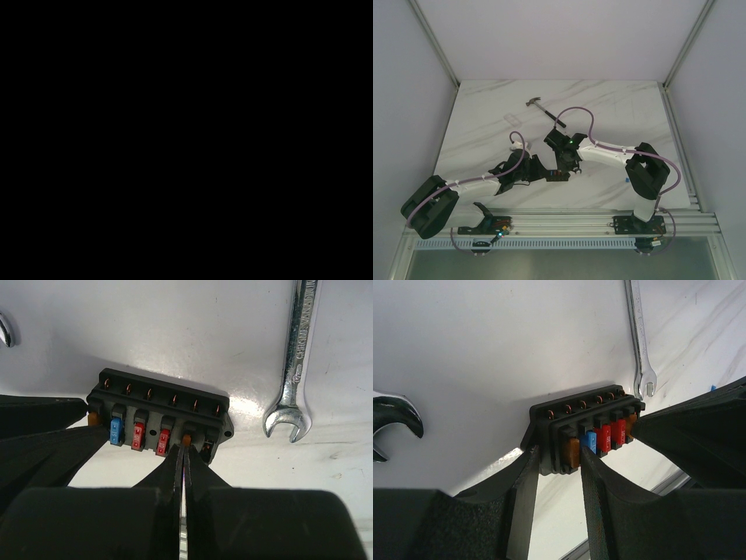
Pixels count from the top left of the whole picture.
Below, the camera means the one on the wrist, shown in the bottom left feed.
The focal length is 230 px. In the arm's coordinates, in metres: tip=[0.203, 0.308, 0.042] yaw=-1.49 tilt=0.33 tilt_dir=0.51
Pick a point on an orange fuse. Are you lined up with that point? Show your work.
Orange fuse: pixel (187, 438)
Where the gripper would land: (181, 440)
Offset right in the picture: about 0.006 m
Offset up in the picture: about 0.007 m
Picture right, in the arm's axes = (cos(yaw), sin(yaw)) = (cos(-1.49), sin(-1.49)) = (0.081, -0.997)
Picture up, in the arm's axes = (-sin(yaw), cos(yaw)) = (0.997, 0.081)
Move = offset right * picture right + offset up * picture up = 0.006 * (0.081, -0.997) + 0.007 * (0.997, 0.081) = (0.007, -0.005) m
Target = tip + move = (0.203, 0.308) + (0.007, -0.005) = (0.210, 0.303) m
Length of the move = sqrt(0.007^2 + (-0.005)^2) = 0.009 m
Lined up (within 0.02 m)? 0.009 < 0.02, so yes
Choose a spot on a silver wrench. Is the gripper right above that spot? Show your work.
Silver wrench: pixel (294, 356)
Where the gripper would land: (181, 440)
Offset right in the picture: about 0.067 m
Offset up in the picture: about 0.053 m
Picture right, in the arm's axes = (cos(yaw), sin(yaw)) = (cos(-1.49), sin(-1.49)) = (0.081, -0.997)
Picture up, in the arm's axes = (-sin(yaw), cos(yaw)) = (0.997, 0.081)
Move = offset right * picture right + offset up * picture up = 0.067 * (0.081, -0.997) + 0.053 * (0.997, 0.081) = (0.058, -0.063) m
Target = tip + move = (0.203, 0.308) + (0.058, -0.063) = (0.261, 0.245) m
Length of the move = sqrt(0.058^2 + (-0.063)^2) = 0.086 m
Lined up (within 0.02 m)? 0.086 >= 0.02, so no
